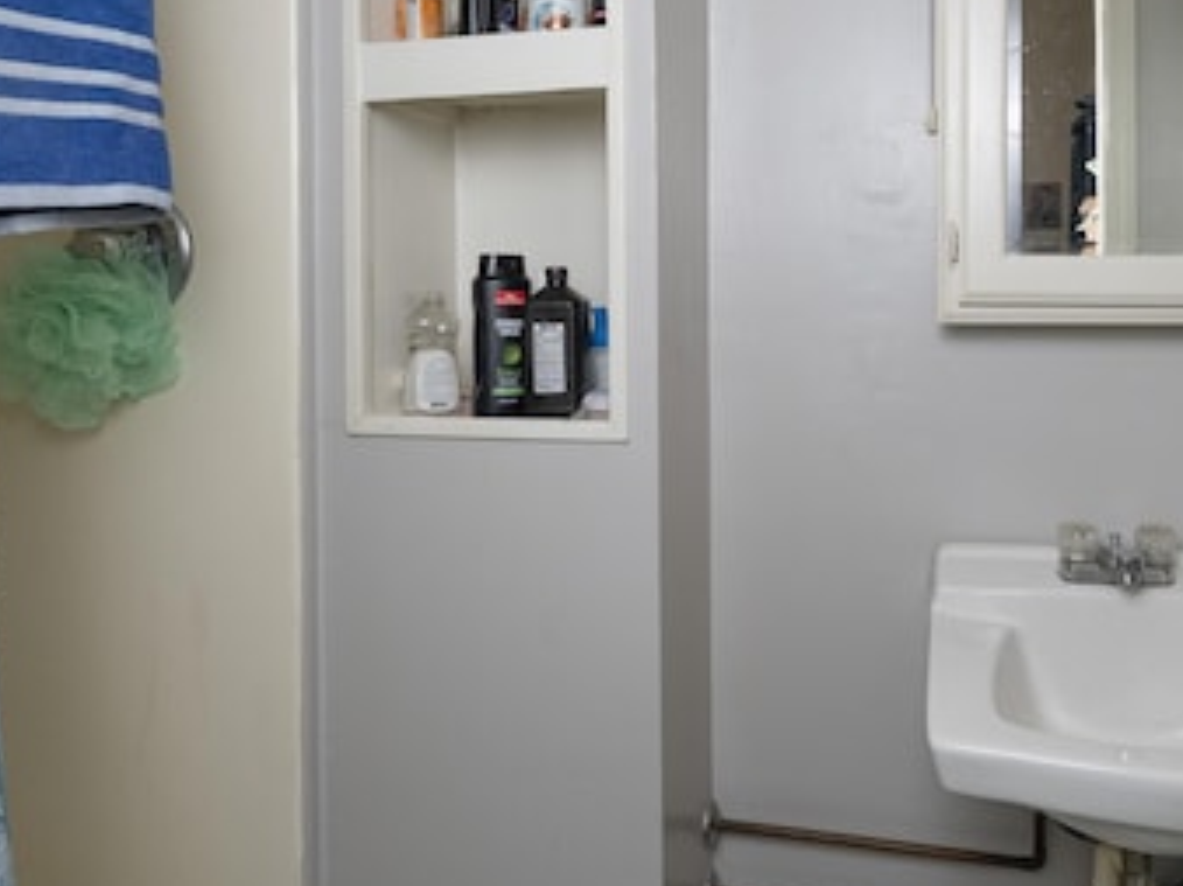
Q: Edge to edge, how wide is the black bottle seen at column 502, row 334, in cm? Round it. Digits only.
A: 6
Q: Let me know the length of the black bottle seen at column 502, row 334. Measure in cm. Round it. Digits only.
A: 19
Q: Please compute the straight-line distance between the black bottle seen at column 502, row 334 and the mirrored medicine cabinet seen at column 1125, row 78. Measure in cm. Round it. Digits only.
A: 81
